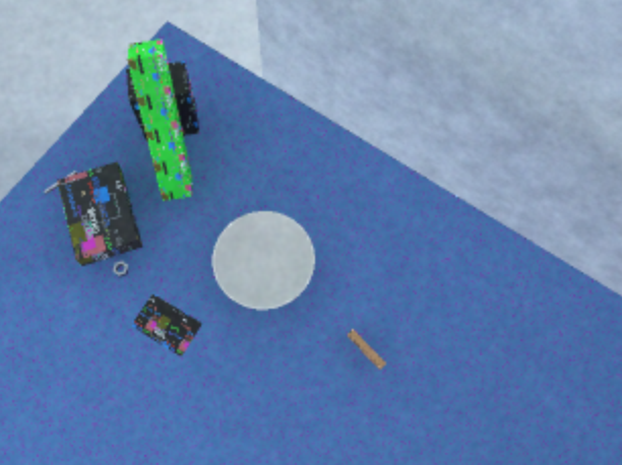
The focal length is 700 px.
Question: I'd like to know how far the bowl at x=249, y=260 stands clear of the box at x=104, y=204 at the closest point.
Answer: 0.111 metres

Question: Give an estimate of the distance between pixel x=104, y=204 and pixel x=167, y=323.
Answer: 0.199 metres

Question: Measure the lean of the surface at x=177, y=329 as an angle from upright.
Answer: 90°

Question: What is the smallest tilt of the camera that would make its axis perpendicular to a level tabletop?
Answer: 19°

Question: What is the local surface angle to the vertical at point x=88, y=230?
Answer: 90°

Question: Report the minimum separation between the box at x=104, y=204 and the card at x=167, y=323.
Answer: 0.074 metres

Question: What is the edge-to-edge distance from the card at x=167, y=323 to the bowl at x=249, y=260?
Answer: 0.060 metres

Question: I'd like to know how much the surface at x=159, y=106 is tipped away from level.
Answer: 59°

